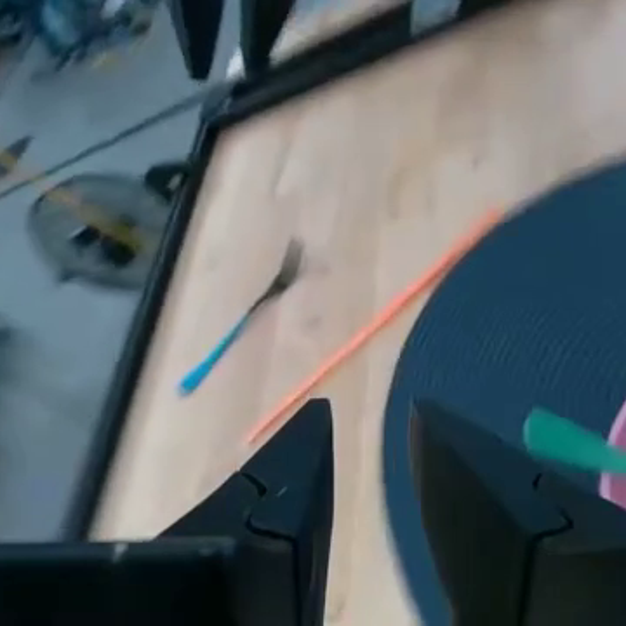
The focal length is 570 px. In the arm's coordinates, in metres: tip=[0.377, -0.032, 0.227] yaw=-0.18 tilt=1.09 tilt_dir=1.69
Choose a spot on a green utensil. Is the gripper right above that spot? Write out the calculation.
Green utensil: pixel (559, 442)
Where the gripper would land: (572, 619)
Gap right in the image ≈ 0.023 m (measured in the arm's xy plane; from this camera angle, the point appears left of the landing spot)
Gap up in the image ≈ 0.047 m
Image right, in the arm's axes = (cos(yaw), sin(yaw)) = (cos(-0.18), sin(-0.18)) = (0.984, -0.179)
Image up, in the arm's axes = (-sin(yaw), cos(yaw)) = (0.179, 0.984)
Move = gap right × image right + gap up × image up = 0.023 × (0.984, -0.179) + 0.047 × (0.179, 0.984) = (0.031, 0.042) m
New position = tip + move = (0.377, -0.032) + (0.031, 0.042) = (0.408, 0.010) m
Length of the move = √(0.031² + 0.042²) = 0.052 m
Lined up (within 0.02 m)? 0.052 ≥ 0.02, so no
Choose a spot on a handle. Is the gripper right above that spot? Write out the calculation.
Handle: pixel (192, 381)
Where the gripper would land: (572, 619)
Gap right in the image ≈ -0.271 m
Gap up in the image ≈ 0.215 m
Image right, in the arm's axes = (cos(yaw), sin(yaw)) = (cos(-0.18), sin(-0.18)) = (0.984, -0.179)
Image up, in the arm's axes = (-sin(yaw), cos(yaw)) = (0.179, 0.984)
Move = gap right × image right + gap up × image up = -0.271 × (0.984, -0.179) + 0.215 × (0.179, 0.984) = (-0.228, 0.260) m
New position = tip + move = (0.377, -0.032) + (-0.228, 0.260) = (0.149, 0.228) m
Length of the move = √((-0.228)² + 0.260²) = 0.346 m
Lined up (within 0.02 m)? 0.346 ≥ 0.02, so no
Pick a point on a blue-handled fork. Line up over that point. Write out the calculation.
Blue-handled fork: pixel (293, 259)
Where the gripper would land: (572, 619)
Gap right in the image ≈ -0.162 m
Gap up in the image ≈ 0.308 m
Image right, in the arm's axes = (cos(yaw), sin(yaw)) = (cos(-0.18), sin(-0.18)) = (0.984, -0.179)
Image up, in the arm's axes = (-sin(yaw), cos(yaw)) = (0.179, 0.984)
Move = gap right × image right + gap up × image up = -0.162 × (0.984, -0.179) + 0.308 × (0.179, 0.984) = (-0.104, 0.332) m
New position = tip + move = (0.377, -0.032) + (-0.104, 0.332) = (0.273, 0.300) m
Length of the move = √((-0.104)² + 0.332²) = 0.348 m
Lined up before the move (within 0.02 m)? 0.348 ≥ 0.02, so no
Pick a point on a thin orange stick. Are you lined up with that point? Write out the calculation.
Thin orange stick: pixel (470, 240)
Where the gripper would land: (572, 619)
Gap right in the image ≈ -0.004 m
Gap up in the image ≈ 0.248 m
Image right, in the arm's axes = (cos(yaw), sin(yaw)) = (cos(-0.18), sin(-0.18)) = (0.984, -0.179)
Image up, in the arm's axes = (-sin(yaw), cos(yaw)) = (0.179, 0.984)
Move = gap right × image right + gap up × image up = -0.004 × (0.984, -0.179) + 0.248 × (0.179, 0.984) = (0.040, 0.245) m
New position = tip + move = (0.377, -0.032) + (0.040, 0.245) = (0.417, 0.213) m
Length of the move = √(0.040² + 0.245²) = 0.248 m
Lined up (within 0.02 m)? 0.248 ≥ 0.02, so no
